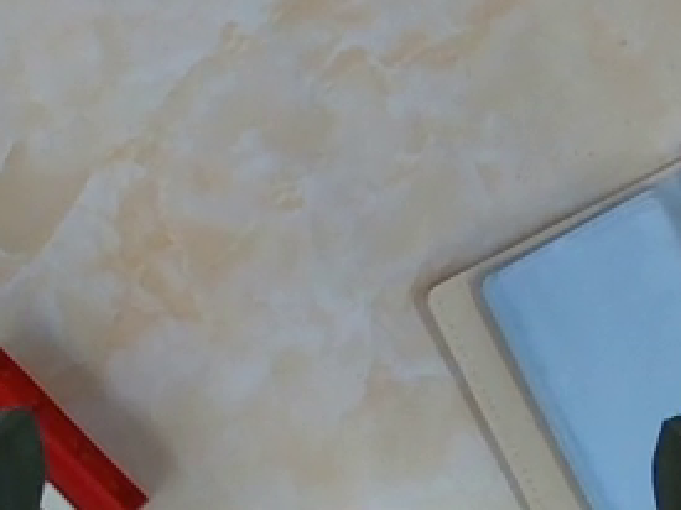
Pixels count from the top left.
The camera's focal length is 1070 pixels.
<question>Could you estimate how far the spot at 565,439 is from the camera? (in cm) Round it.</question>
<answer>It's about 30 cm away.</answer>
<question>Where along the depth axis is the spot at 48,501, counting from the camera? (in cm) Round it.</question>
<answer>Somewhere near 28 cm.</answer>
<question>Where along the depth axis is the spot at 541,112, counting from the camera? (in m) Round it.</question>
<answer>I'd say 0.32 m.</answer>
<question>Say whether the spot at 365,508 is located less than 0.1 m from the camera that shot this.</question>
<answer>No</answer>
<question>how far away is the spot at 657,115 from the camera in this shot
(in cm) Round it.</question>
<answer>Close to 32 cm.</answer>
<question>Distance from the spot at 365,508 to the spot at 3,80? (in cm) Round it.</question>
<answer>About 17 cm.</answer>
